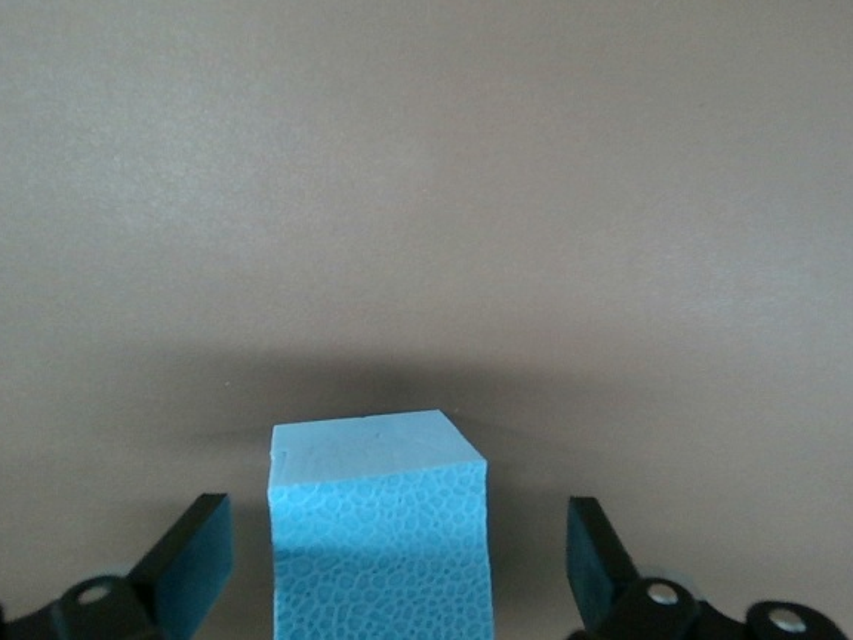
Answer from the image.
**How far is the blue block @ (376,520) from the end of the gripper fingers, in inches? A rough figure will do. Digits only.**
1

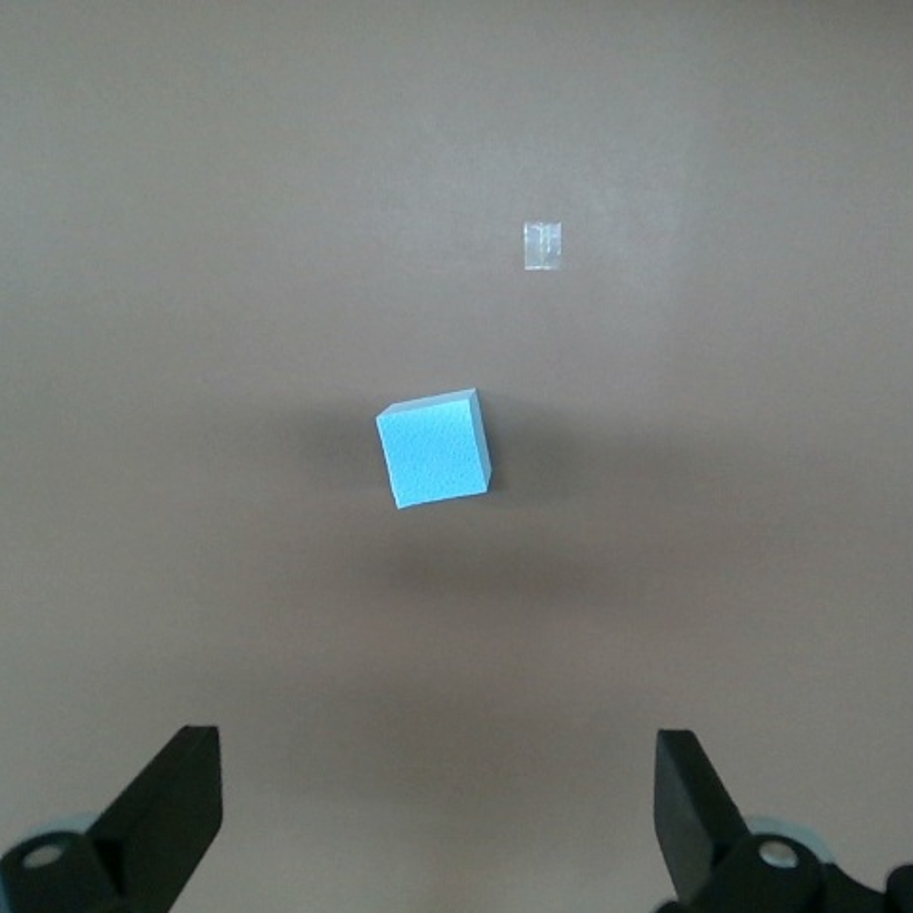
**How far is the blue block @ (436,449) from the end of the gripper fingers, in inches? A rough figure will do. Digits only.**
12

